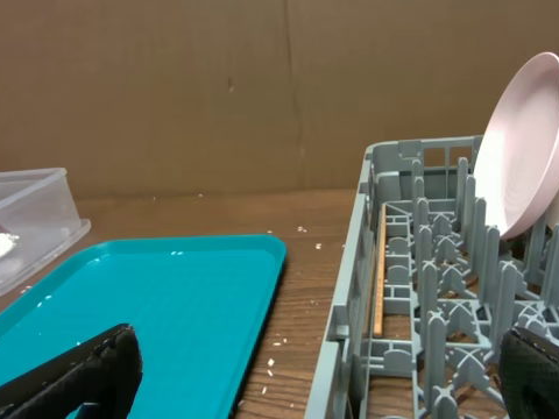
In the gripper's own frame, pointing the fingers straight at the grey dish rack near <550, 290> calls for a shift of 7.6 inches to the right and 4.8 inches down.
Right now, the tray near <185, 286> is 14.8 inches from the gripper tips.
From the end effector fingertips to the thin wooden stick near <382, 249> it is 12.8 inches.
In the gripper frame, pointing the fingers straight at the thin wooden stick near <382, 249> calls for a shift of 2.7 inches to the right and 5.6 inches down.
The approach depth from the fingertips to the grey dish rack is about 7.3 inches.
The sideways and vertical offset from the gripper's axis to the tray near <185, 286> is 6.1 inches to the left and 7.6 inches down.
